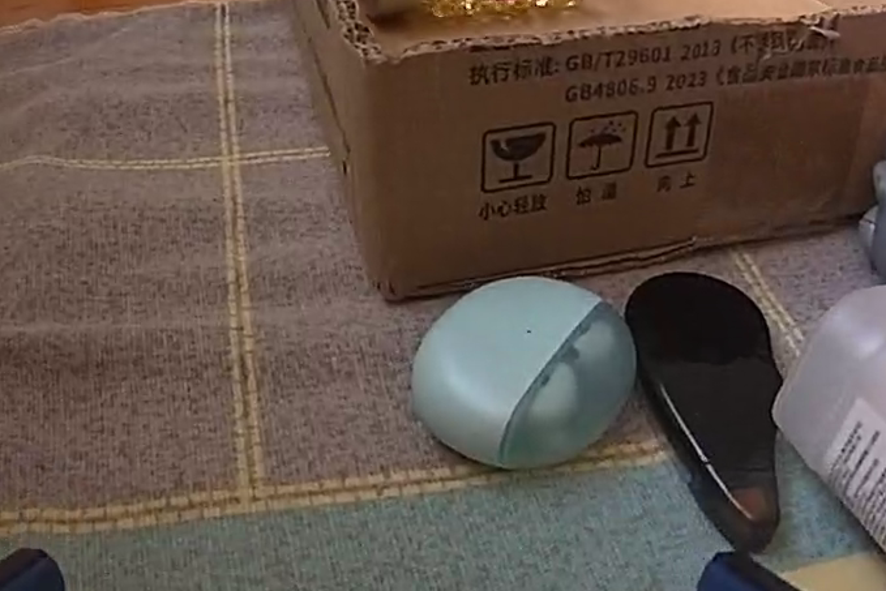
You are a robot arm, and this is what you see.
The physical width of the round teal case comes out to 2.2 in.
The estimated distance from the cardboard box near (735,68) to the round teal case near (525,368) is 4.2 in.
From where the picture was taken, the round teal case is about 8.9 in away.
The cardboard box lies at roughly 9.8 in from the camera.
